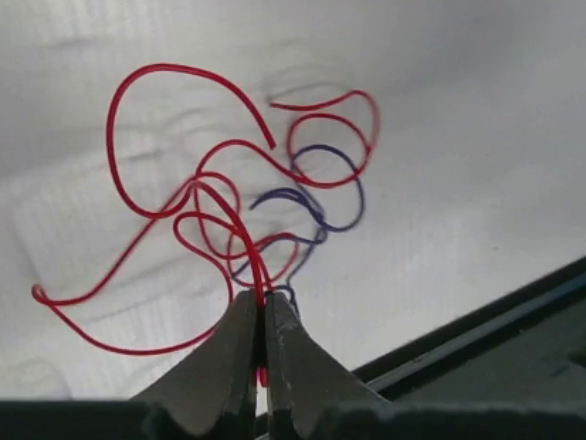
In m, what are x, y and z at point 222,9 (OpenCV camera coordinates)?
(-0.024, -0.072, 0.191)

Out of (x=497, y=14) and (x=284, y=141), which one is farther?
(x=497, y=14)

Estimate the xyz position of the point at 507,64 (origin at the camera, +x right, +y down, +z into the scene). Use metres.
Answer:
(0.104, -0.075, 0.276)

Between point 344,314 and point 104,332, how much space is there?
0.400 ft

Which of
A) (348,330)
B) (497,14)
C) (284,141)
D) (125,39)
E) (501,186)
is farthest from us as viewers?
(501,186)

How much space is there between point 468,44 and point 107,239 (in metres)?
0.180

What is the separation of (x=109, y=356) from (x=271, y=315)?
12.7 centimetres

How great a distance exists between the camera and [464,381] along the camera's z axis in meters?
0.366

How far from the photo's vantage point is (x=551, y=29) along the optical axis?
28.3 centimetres

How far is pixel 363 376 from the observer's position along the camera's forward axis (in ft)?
1.030

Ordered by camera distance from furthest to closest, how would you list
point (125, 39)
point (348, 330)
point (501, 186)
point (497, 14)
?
point (501, 186)
point (348, 330)
point (497, 14)
point (125, 39)

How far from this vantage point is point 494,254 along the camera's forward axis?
333 mm

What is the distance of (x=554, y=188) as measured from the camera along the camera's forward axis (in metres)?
0.339

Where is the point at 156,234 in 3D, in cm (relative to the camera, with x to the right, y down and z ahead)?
(-5.2, 0.6, 21.1)

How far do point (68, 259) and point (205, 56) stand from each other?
0.284 feet

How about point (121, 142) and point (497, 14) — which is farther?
point (497, 14)

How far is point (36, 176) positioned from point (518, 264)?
11.25 inches

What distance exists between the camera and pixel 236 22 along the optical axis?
0.196m

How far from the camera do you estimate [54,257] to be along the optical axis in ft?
0.631

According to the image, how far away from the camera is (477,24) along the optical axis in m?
0.255

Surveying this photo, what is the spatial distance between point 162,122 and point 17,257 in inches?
2.68

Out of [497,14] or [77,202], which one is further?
[497,14]

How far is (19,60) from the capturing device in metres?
0.164
